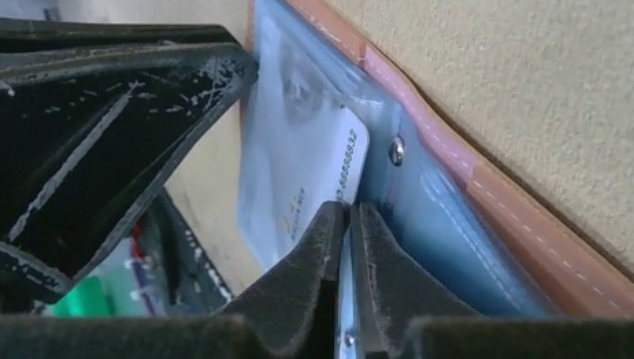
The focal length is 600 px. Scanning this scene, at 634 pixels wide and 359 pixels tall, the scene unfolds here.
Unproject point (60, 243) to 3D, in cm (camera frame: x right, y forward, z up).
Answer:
(-7.0, 16.9, -1.7)

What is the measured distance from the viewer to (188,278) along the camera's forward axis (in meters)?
0.37

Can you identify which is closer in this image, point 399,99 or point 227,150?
point 399,99

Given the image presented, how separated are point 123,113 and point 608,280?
12.5 centimetres

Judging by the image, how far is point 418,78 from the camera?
123 mm

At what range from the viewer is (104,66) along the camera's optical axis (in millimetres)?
154

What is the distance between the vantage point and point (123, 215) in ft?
0.56

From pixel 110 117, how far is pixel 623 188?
0.13 metres

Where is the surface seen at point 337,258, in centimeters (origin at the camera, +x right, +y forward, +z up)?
(0.4, 10.8, -1.4)

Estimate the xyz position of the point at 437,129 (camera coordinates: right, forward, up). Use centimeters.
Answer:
(2.4, 11.7, 1.0)

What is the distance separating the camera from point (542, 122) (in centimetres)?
9.7

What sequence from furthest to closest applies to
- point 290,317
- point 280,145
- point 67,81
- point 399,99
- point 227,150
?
point 227,150, point 280,145, point 67,81, point 399,99, point 290,317

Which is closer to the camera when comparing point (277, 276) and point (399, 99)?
point (277, 276)

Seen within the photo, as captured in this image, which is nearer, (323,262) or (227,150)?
(323,262)

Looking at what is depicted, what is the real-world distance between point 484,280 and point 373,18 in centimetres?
6.1

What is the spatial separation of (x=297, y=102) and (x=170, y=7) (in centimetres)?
12.9

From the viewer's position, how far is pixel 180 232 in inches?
14.22

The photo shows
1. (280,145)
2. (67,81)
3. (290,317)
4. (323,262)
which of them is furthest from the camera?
(280,145)

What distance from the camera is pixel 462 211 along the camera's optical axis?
0.369 feet

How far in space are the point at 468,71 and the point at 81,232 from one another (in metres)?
0.12

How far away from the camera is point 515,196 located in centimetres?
10.4

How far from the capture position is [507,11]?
0.317ft

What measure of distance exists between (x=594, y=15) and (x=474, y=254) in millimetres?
48
